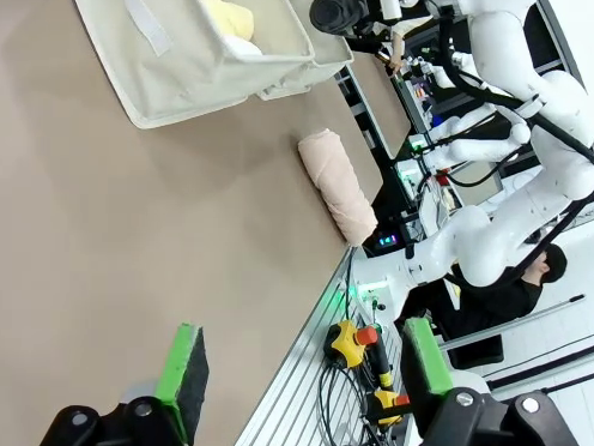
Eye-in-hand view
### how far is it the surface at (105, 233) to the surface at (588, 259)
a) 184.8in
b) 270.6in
a

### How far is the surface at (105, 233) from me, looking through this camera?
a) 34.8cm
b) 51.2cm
a

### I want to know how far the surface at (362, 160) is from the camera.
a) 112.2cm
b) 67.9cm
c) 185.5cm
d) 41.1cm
a

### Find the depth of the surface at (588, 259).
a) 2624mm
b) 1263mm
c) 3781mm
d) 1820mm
c

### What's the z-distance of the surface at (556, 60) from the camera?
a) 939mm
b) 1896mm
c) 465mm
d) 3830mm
d

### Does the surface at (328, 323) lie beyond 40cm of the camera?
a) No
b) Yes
b

